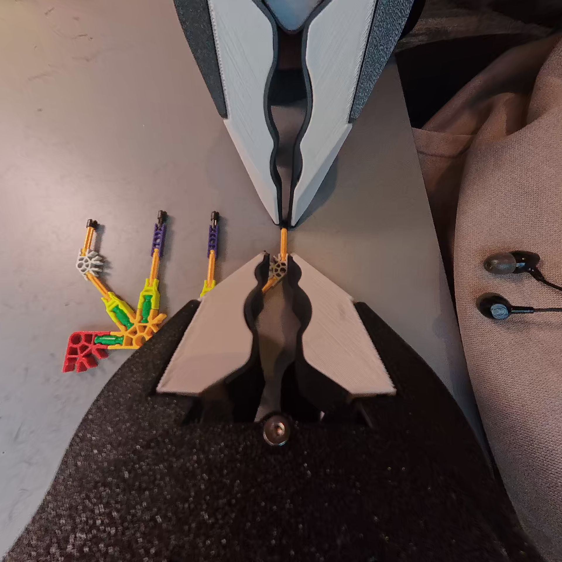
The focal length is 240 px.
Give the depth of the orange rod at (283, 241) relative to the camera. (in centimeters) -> 15.5cm.
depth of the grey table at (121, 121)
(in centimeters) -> Depth: 18.0cm.
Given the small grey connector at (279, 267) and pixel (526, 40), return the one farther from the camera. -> Looks like pixel (526, 40).
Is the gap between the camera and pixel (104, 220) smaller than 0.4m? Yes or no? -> yes
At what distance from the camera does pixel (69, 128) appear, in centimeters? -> 17.9cm.
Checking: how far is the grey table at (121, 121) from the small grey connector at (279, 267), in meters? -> Around 0.167m, point to point.
